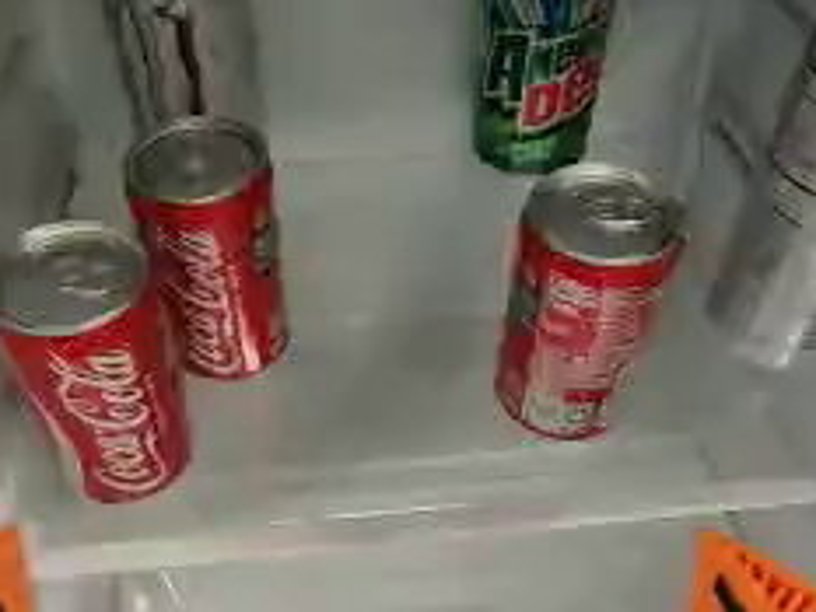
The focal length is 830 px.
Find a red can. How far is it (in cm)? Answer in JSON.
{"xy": [82, 326], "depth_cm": 26.6}
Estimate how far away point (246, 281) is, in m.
0.343
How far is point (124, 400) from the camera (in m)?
0.291
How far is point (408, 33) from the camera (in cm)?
45.5
